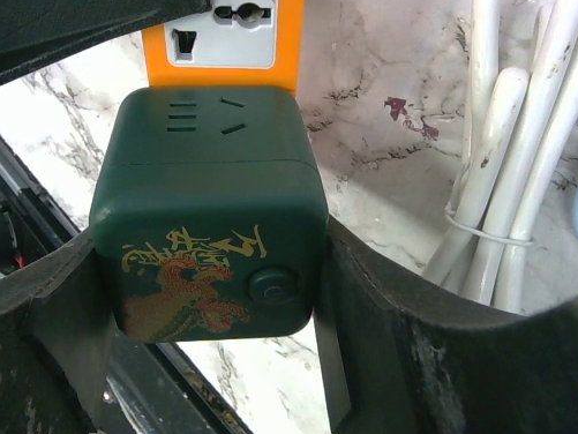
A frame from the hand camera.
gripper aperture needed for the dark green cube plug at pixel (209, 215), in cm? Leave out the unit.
5.5

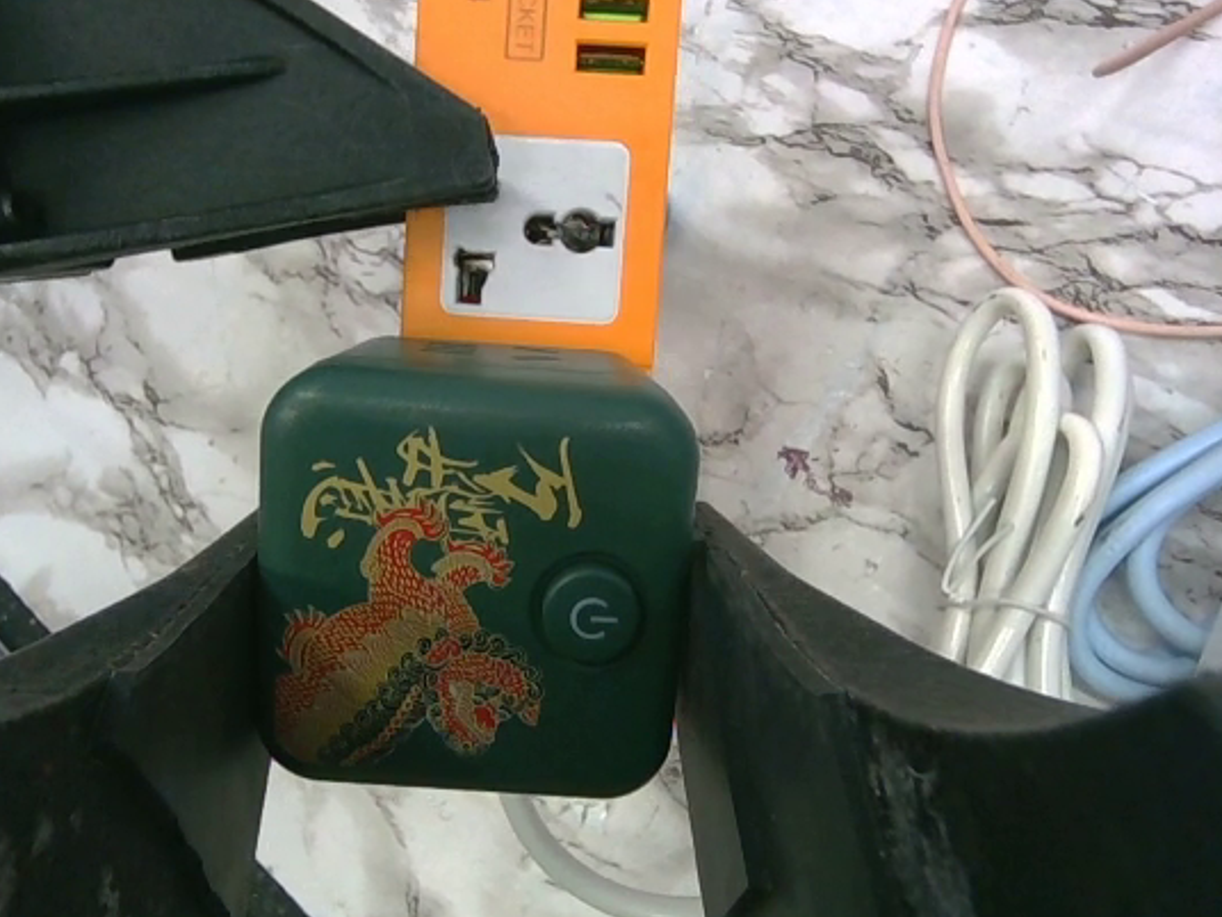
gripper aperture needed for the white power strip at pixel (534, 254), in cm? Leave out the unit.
3.3

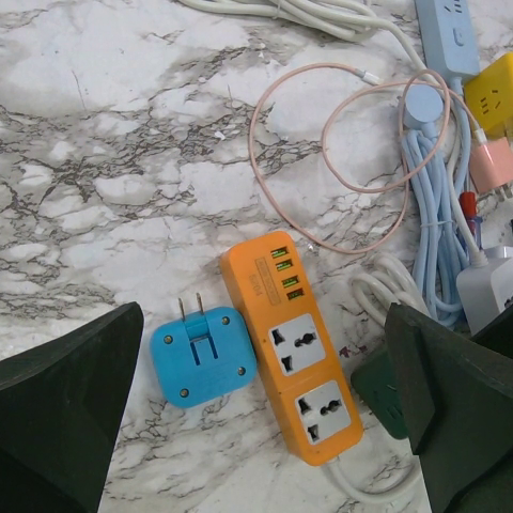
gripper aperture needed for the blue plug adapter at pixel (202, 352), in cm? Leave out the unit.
6.4

